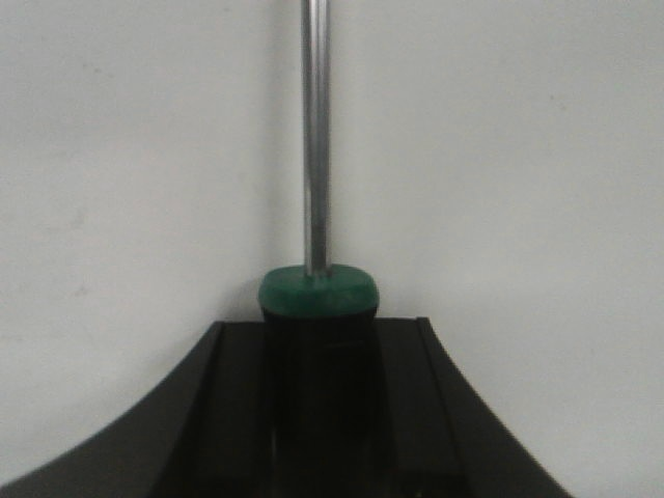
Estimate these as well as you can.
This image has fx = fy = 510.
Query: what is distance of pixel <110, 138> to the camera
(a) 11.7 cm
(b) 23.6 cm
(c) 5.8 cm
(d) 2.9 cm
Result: (a)
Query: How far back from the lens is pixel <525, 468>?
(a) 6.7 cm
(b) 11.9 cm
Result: (a)
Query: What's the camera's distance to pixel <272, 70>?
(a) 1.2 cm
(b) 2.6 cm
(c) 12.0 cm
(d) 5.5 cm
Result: (c)
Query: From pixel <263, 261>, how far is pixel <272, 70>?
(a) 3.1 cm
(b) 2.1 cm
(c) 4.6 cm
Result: (c)
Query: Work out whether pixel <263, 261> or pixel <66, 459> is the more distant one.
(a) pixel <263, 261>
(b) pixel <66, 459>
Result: (a)
